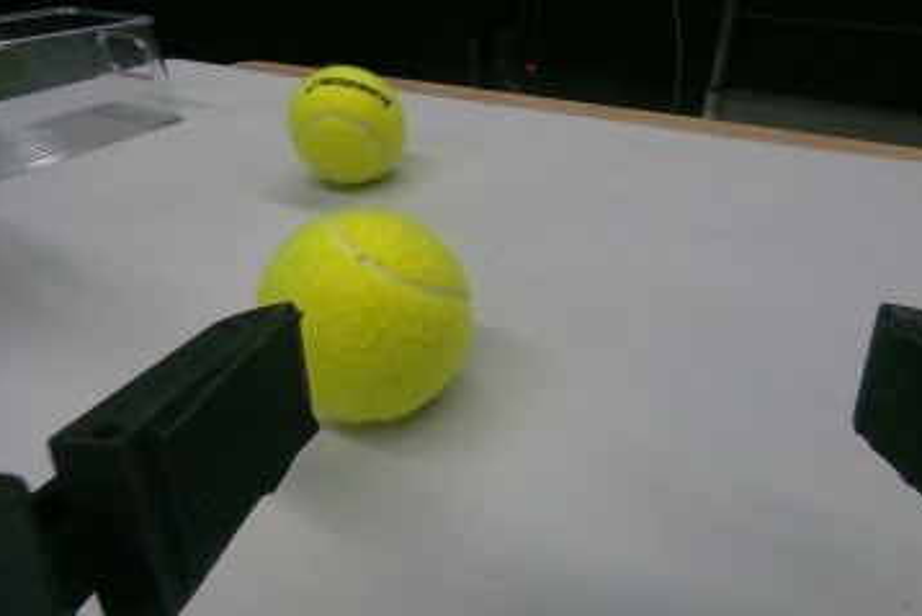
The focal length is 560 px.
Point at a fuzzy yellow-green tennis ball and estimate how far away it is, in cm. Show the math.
Pixel: (348, 117)
Edges: (308, 164), (386, 85)
Apparent size = sqrt((386 - 308)^2 + (164 - 85)^2) = 111 px
Actual size: about 6.2 cm
Depth = focal length * actual size / apparent size = 560 * 6.2 / 111 = 31.3 cm
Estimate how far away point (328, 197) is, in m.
0.326
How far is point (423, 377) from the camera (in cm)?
16.4
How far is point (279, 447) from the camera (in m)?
0.078
